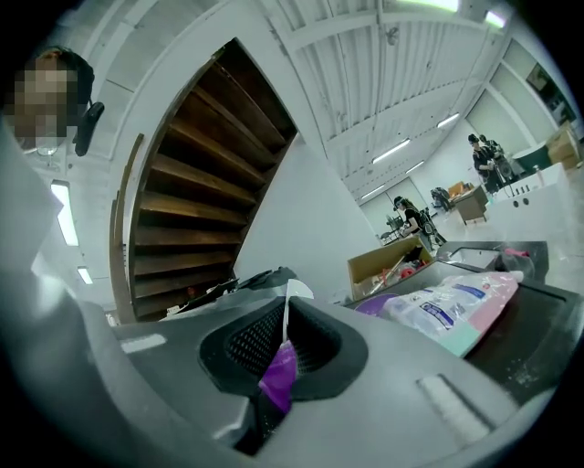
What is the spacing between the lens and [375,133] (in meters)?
2.14

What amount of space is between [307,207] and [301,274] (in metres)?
0.79

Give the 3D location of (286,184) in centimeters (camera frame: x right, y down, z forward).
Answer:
(-4.5, -56.7, 164.2)

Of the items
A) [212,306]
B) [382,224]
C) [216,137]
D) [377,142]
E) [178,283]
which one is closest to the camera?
[212,306]

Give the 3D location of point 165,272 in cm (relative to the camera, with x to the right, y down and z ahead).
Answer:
(-120.8, 41.0, 103.0)

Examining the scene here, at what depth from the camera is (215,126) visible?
84.7 centimetres

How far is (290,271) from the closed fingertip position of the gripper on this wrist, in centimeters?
118.7

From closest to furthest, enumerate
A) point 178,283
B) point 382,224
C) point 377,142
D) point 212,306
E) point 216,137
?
1. point 212,306
2. point 216,137
3. point 178,283
4. point 377,142
5. point 382,224

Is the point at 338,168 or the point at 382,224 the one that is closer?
the point at 338,168

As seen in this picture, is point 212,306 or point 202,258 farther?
point 202,258

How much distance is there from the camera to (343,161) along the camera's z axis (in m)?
2.71

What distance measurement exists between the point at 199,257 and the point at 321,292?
145.3 cm

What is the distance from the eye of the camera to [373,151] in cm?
271.7

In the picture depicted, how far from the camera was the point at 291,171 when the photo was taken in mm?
1636

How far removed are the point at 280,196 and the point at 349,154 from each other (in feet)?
6.60

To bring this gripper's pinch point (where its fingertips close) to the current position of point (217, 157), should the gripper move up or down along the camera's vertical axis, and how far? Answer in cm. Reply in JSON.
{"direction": "up", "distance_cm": 65.4}

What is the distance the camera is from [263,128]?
120.7 centimetres

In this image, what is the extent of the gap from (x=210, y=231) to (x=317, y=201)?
1246 millimetres

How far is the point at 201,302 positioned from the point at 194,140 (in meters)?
1.01

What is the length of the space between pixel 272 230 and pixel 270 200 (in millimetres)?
375

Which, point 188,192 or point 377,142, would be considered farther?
point 377,142

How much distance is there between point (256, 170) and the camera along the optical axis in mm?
1507

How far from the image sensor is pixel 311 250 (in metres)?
1.56

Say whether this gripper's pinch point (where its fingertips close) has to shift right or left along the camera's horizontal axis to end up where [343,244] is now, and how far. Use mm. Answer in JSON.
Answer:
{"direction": "right", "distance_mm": 601}

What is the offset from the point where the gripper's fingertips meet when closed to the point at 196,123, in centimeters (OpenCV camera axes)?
(-68.1, -83.3, 63.4)

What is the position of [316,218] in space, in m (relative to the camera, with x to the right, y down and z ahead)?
(0.294, -0.143, 1.564)

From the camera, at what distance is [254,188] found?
63.68 inches
